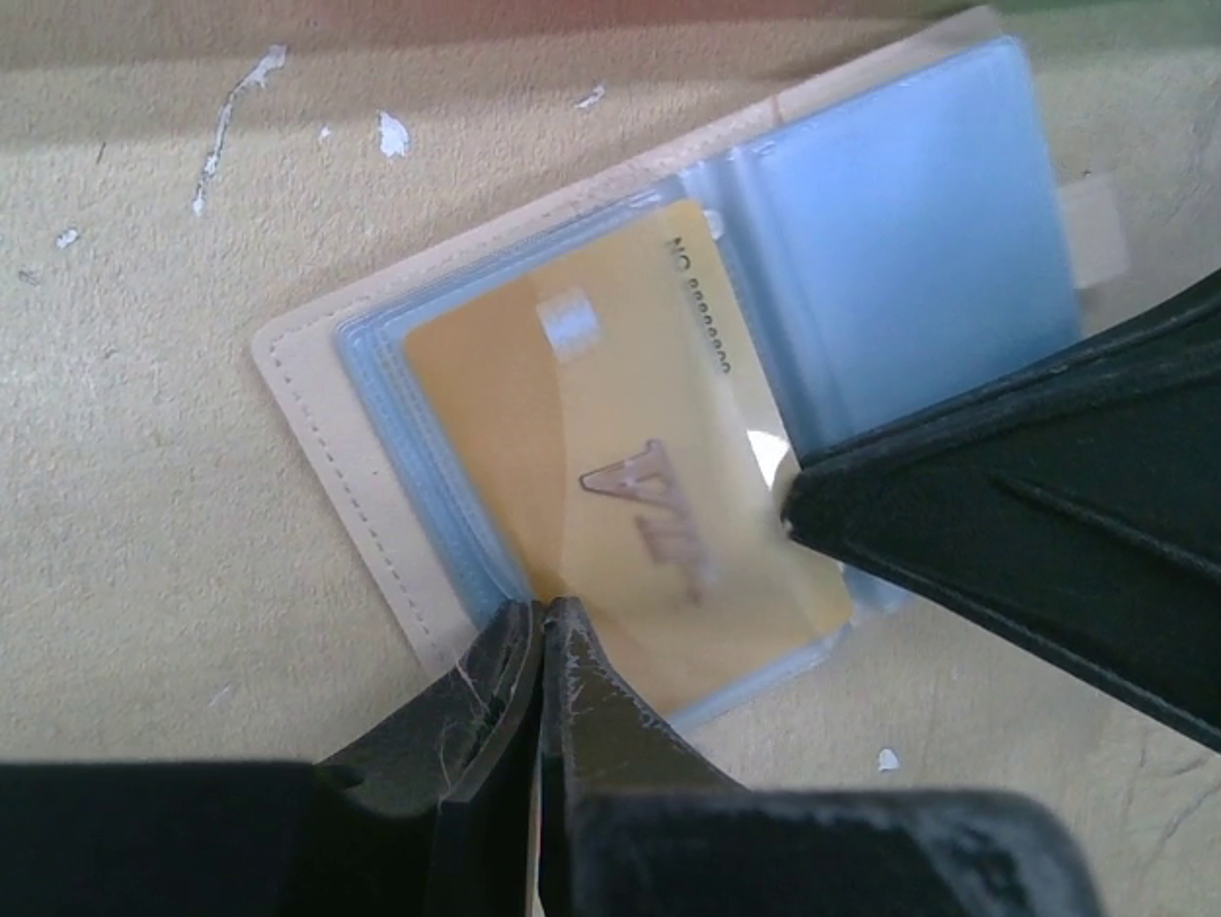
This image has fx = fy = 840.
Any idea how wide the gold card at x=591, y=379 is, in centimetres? approximately 5.2 centimetres
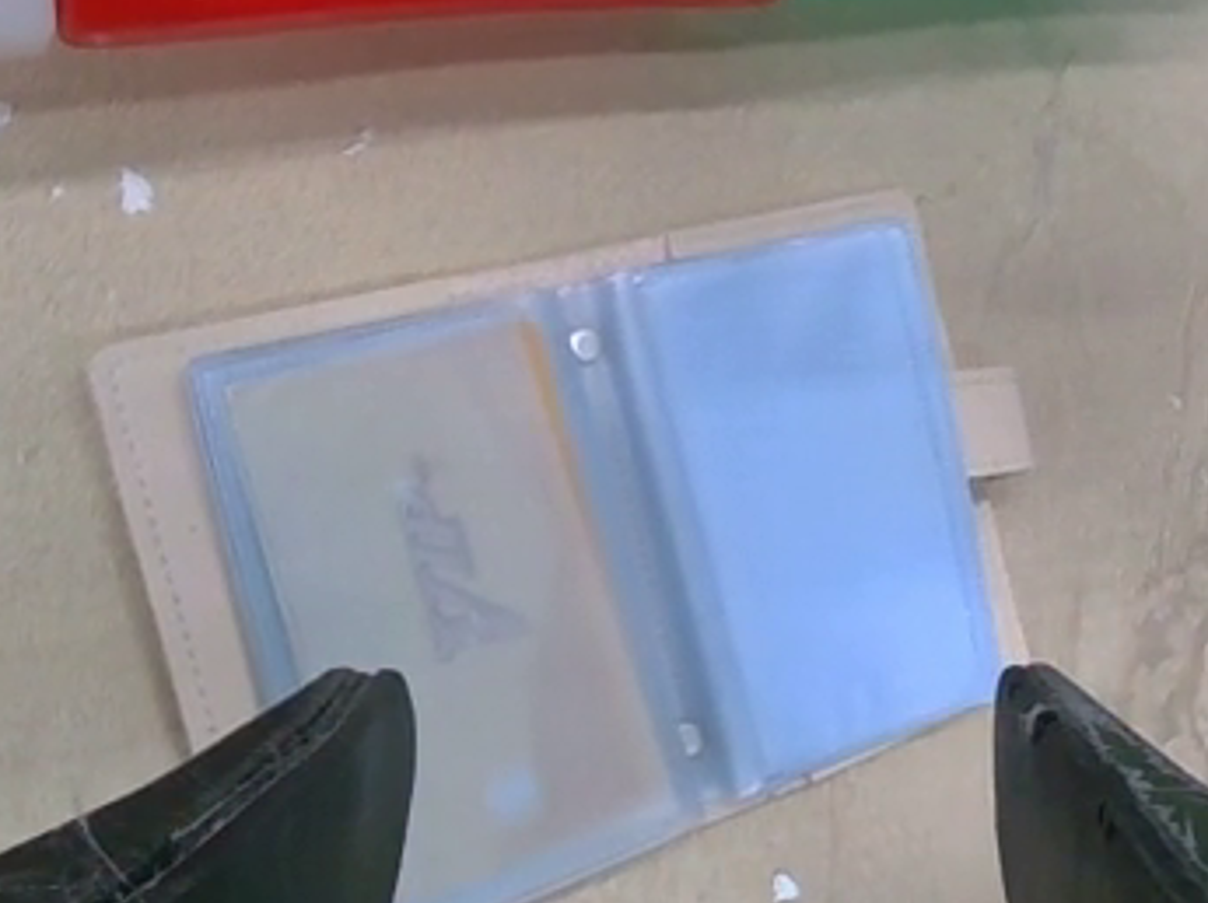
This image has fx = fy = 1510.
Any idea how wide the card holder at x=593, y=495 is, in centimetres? approximately 13.1 centimetres
